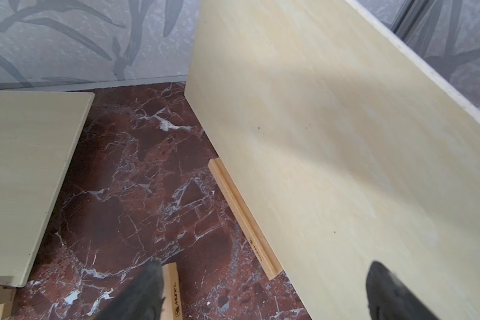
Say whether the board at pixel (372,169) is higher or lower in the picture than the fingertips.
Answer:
The board at pixel (372,169) is higher in the picture.
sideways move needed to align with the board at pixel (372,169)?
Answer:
I'd say 91 mm right.
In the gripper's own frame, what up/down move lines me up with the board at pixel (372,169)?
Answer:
For the arm to point straight at the board at pixel (372,169), its up/down shift in the gripper frame is 33 mm down.
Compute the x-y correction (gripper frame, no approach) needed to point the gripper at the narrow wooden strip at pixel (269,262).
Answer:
It's 7 mm right and 225 mm down in the gripper's frame.
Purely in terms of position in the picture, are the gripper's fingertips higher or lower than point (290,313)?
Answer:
The gripper's fingertips are higher in the picture.
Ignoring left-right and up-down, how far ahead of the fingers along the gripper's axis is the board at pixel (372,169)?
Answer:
Roughly 113 mm ahead of the tips.
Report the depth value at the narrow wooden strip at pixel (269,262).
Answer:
I'd say 351 mm.
